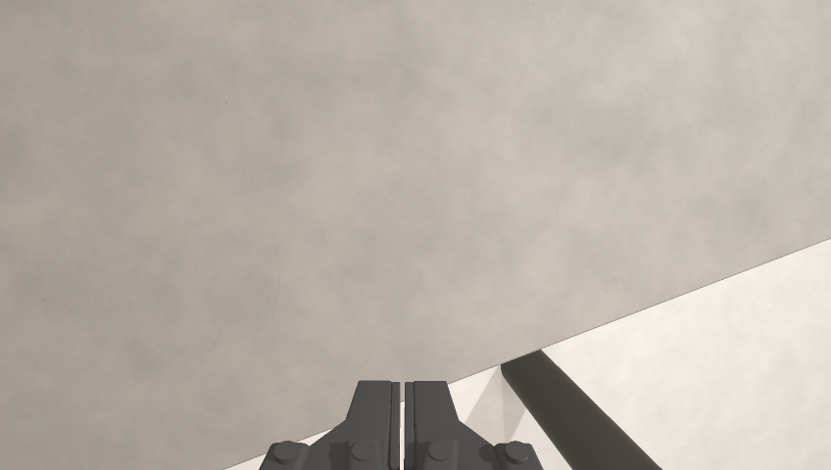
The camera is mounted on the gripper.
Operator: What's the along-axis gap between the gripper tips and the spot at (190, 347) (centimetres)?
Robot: It's 20.2 cm.
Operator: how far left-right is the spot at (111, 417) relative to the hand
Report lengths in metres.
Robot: I'd say 0.198 m left.
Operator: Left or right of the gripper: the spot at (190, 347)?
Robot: Easy: left.
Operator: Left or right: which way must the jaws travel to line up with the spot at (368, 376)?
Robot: Confirmed: left.
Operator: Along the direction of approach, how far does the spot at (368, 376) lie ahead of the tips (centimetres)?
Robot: 20.8 cm along the approach axis.
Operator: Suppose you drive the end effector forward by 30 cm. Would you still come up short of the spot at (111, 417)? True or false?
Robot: false
